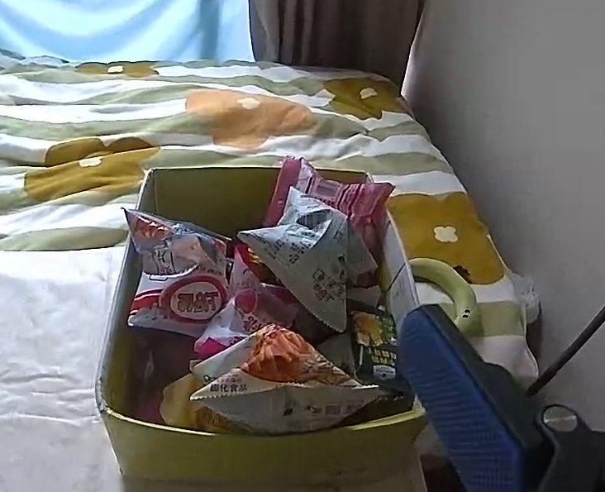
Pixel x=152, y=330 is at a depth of 44.6cm.
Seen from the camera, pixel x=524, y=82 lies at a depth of 113.5cm.
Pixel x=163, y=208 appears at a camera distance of 58.5cm.
